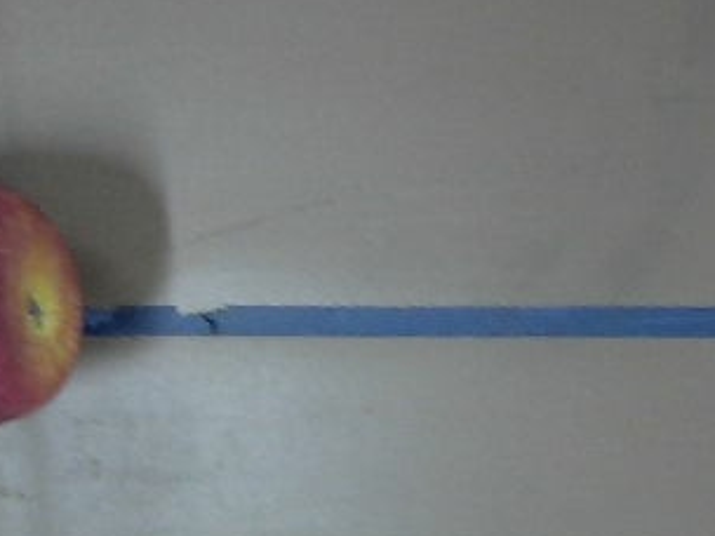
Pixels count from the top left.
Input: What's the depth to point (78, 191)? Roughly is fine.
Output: 36 cm
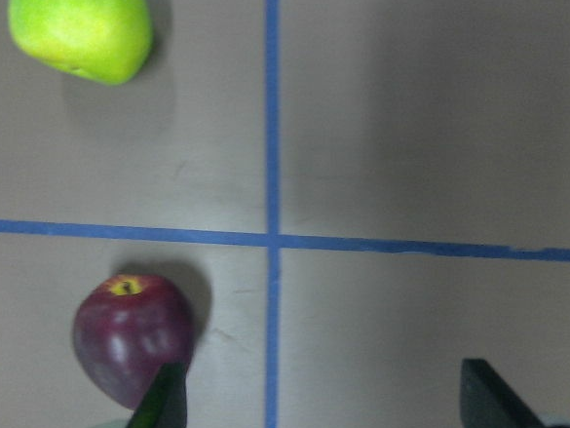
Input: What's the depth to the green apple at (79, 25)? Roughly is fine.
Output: 25 cm
